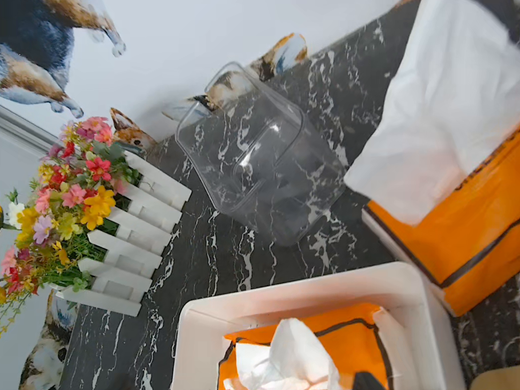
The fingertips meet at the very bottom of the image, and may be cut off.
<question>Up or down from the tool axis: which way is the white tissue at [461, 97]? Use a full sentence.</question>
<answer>For pointing at the white tissue at [461, 97], the required vertical shift in the gripper's frame is up.</answer>
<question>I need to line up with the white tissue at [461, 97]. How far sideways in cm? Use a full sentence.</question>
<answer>Measured sideways from the fingers, the position of the white tissue at [461, 97] is 13.3 centimetres right.</answer>
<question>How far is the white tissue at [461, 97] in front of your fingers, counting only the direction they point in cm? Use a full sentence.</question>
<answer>The gripper's remaining advance to be level with the white tissue at [461, 97] is 15.2 centimetres.</answer>
